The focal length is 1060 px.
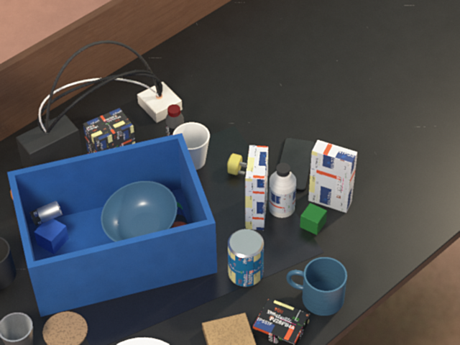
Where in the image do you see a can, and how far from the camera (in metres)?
(245, 257), 2.159 metres

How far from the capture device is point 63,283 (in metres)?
2.138

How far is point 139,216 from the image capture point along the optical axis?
2.291 metres

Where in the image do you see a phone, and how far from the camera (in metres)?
(298, 159), 2.462 metres

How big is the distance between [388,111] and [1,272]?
3.277ft

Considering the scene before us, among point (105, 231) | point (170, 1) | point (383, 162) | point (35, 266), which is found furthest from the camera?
point (170, 1)

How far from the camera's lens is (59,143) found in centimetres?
240.3

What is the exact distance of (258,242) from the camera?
2179 mm

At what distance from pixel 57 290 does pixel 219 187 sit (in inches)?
18.58

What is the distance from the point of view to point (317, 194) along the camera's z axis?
7.758ft

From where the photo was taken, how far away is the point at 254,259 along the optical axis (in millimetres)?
2171

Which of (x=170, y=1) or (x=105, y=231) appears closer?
(x=105, y=231)

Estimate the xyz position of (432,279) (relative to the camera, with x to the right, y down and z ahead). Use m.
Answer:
(0.589, 0.313, 3.096)

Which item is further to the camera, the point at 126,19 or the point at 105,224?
the point at 126,19

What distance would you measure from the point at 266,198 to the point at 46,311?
0.540 metres

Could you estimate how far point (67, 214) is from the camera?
2.368 metres

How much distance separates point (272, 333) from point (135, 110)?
28.71 inches

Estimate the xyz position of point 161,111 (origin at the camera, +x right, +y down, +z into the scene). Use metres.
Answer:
(-0.164, -0.147, 2.539)

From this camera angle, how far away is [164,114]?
8.385ft
